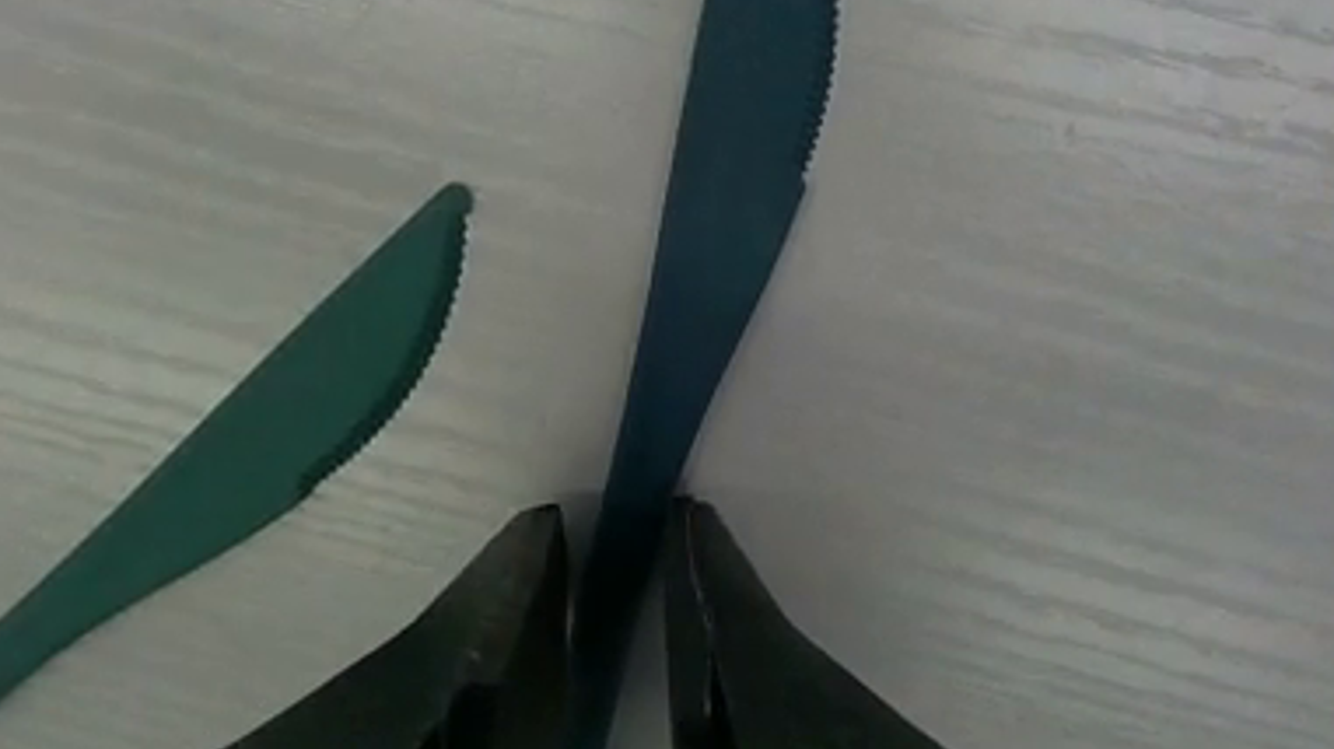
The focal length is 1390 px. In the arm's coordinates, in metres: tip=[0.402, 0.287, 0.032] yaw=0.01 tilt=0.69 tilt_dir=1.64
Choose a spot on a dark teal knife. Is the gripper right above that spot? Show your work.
Dark teal knife: at (765, 54)
Going straight down, the gripper lands at: (619, 523)
Gap right in the picture ≈ 0.015 m
Gap up in the picture ≈ 0.050 m
Picture right, in the arm's axes = (cos(yaw), sin(yaw)) = (cos(0.01), sin(0.01)) = (1.000, 0.010)
Picture up, in the arm's axes = (-sin(yaw), cos(yaw)) = (-0.010, 1.000)
Move = gap right * picture right + gap up * picture up = 0.015 * (1.000, 0.010) + 0.050 * (-0.010, 1.000) = (0.014, 0.050) m
New position = tip + move = (0.402, 0.287) + (0.014, 0.050) = (0.416, 0.337) m
Length of the move = sqrt(0.014^2 + 0.050^2) = 0.052 m
Lined up (within 0.02 m)? 0.052 >= 0.02, so no
